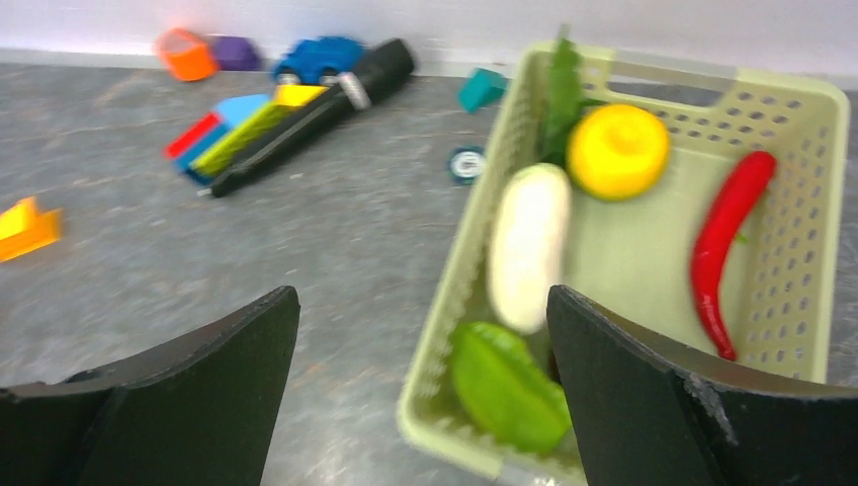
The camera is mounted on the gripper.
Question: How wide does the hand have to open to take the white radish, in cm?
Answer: It measures about 5.1 centimetres.

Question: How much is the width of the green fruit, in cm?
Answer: Probably around 5.4 centimetres.

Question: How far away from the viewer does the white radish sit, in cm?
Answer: Depth: 31.2 centimetres.

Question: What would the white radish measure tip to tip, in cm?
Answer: I make the white radish about 12.3 centimetres.

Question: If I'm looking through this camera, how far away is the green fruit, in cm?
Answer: 27.1 centimetres, roughly.

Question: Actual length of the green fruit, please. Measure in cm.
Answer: Estimated 9.5 centimetres.

